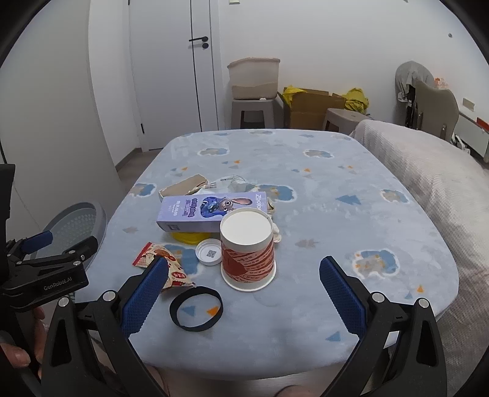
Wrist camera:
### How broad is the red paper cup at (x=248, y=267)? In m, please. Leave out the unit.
0.052

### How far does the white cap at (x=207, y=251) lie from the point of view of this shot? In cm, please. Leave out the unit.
25.4

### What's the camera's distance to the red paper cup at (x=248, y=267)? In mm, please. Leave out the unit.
183

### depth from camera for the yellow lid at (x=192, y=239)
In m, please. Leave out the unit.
0.261

